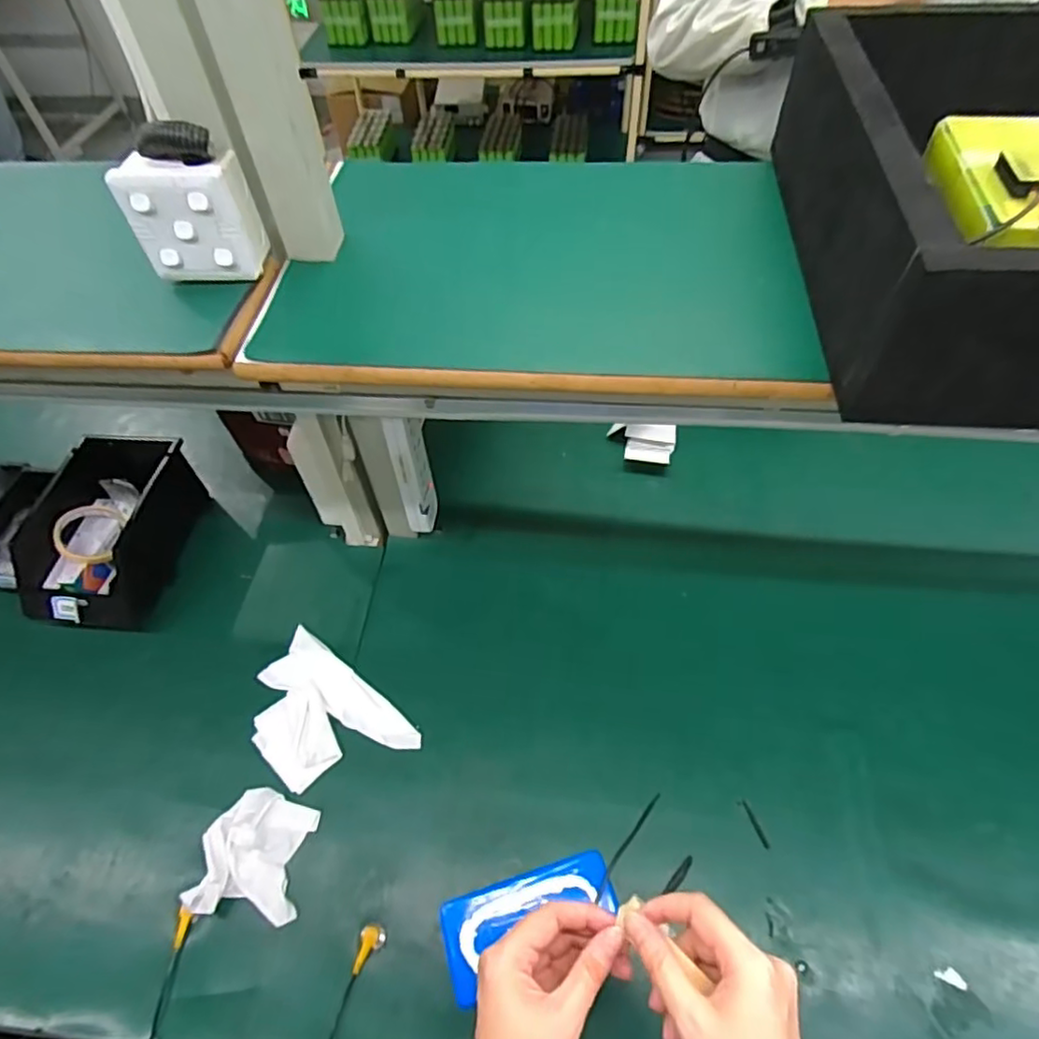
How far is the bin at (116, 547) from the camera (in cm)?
86.5
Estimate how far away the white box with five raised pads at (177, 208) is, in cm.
49.2
